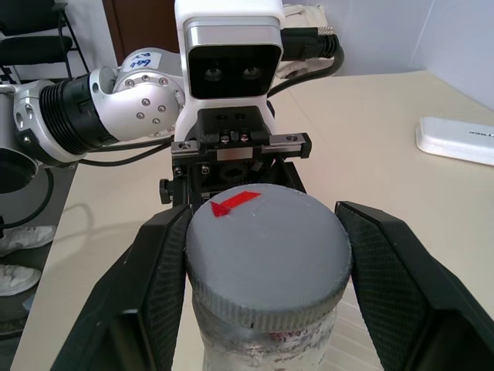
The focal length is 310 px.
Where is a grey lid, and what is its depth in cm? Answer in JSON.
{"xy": [270, 263], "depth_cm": 8.4}
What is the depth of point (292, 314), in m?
0.075
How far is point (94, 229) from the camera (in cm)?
36.1
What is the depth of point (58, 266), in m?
0.320
